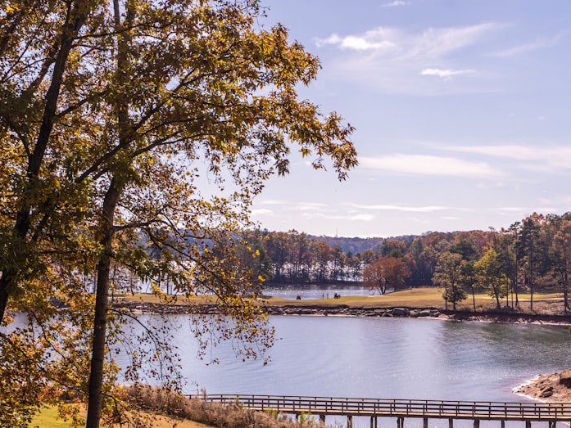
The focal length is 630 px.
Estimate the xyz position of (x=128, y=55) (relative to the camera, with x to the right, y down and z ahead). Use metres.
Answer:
(-3.58, -3.64, 14.84)

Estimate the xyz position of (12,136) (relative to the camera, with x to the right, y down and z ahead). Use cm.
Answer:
(-635, -181, 1532)

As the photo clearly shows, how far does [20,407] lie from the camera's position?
54.5ft

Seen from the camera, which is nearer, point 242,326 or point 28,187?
point 28,187

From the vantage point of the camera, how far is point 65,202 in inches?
503

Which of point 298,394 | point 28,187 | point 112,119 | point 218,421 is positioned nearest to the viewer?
point 28,187

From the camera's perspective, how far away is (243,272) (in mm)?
15785

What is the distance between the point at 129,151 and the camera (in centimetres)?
1349

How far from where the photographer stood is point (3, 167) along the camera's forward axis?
15491 millimetres

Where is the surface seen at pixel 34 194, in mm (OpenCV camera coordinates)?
(-4737, -370, 12394)

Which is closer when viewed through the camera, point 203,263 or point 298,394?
point 203,263

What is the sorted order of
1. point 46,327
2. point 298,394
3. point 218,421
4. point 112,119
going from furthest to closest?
point 298,394 → point 218,421 → point 46,327 → point 112,119

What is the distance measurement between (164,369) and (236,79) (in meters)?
55.8

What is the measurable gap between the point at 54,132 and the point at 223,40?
200 inches

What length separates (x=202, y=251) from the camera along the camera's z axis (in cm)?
1639

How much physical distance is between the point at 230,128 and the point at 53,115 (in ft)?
13.5

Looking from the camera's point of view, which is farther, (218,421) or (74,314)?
(218,421)

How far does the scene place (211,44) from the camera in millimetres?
14688

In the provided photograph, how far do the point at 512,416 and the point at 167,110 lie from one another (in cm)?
3079

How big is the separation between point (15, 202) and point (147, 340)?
13.9ft

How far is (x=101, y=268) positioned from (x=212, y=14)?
21.5 ft

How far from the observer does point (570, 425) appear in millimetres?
39832

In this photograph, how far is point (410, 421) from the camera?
44.7 m
